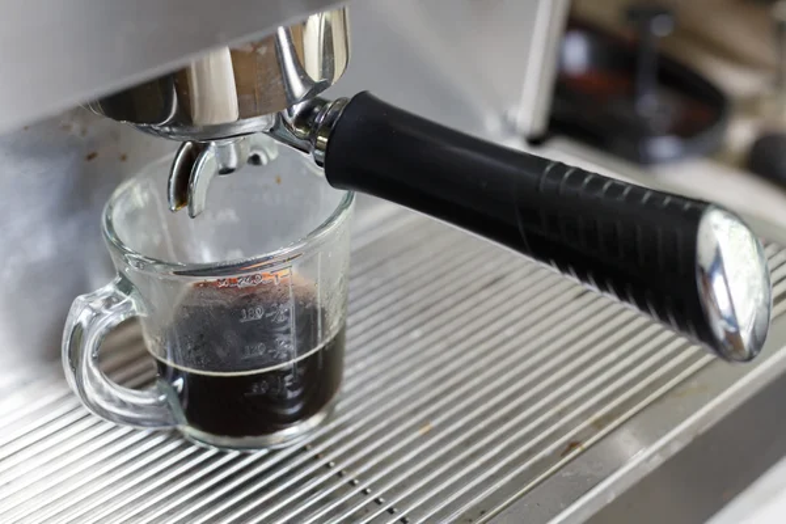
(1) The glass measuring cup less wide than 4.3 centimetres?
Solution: No
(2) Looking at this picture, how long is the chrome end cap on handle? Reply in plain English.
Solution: 4.0 centimetres or so.
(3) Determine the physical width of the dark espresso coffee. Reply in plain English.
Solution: Maybe 6.1 centimetres.
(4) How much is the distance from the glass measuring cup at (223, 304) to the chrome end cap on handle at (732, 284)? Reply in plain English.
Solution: Around 16.6 centimetres, point to point.
